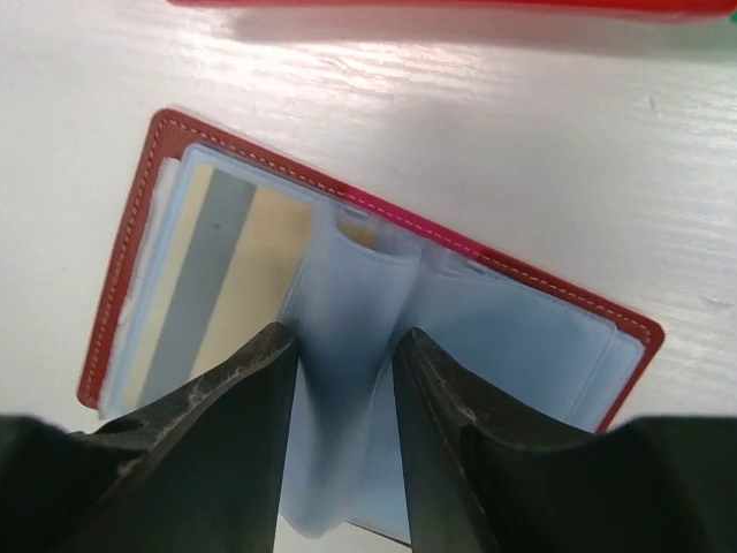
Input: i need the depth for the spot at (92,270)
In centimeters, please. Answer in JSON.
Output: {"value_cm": 15.6}
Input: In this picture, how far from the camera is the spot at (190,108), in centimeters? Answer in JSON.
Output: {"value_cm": 14.0}
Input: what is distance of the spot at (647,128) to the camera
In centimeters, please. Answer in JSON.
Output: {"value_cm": 13.4}
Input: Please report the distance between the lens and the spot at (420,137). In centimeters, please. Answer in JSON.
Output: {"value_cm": 13.8}
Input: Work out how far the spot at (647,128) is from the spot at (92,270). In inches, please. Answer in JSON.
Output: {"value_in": 6.7}
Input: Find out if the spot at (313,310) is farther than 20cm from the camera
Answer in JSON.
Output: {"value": false}
